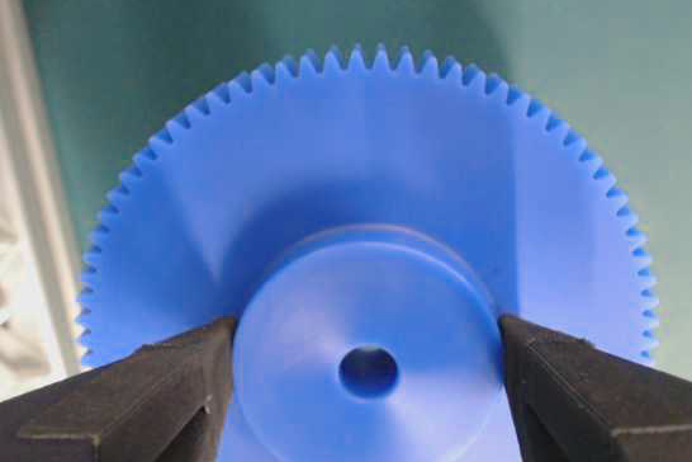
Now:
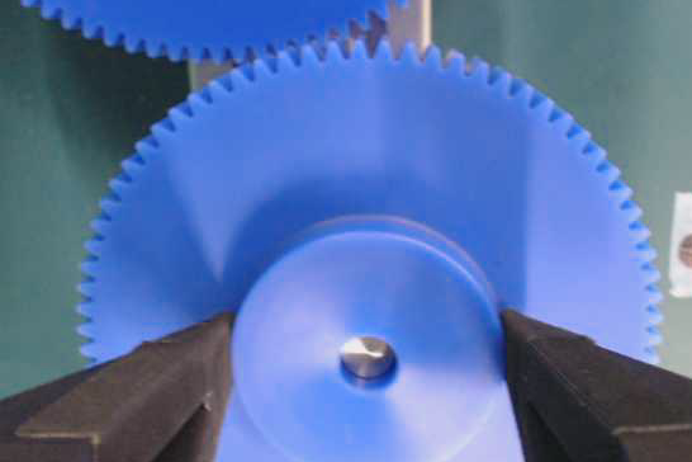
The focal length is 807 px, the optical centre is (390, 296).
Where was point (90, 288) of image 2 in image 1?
moved
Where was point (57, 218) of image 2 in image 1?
out of view
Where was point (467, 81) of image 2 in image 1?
moved
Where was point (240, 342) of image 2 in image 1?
moved
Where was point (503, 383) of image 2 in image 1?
moved
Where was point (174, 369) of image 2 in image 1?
on the gripper
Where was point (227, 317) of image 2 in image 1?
moved
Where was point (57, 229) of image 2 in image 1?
out of view
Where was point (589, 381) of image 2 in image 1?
on the gripper
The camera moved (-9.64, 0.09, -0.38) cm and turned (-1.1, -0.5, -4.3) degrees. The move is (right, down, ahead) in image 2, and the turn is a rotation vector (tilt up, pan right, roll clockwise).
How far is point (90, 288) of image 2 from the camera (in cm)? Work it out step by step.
In image 1: it moved, so can't triangulate
Depth by eye ≈ 17.1 cm
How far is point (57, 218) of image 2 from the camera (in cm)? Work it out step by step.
In image 1: out of view, so can't triangulate
Depth by eye ≈ 25.0 cm
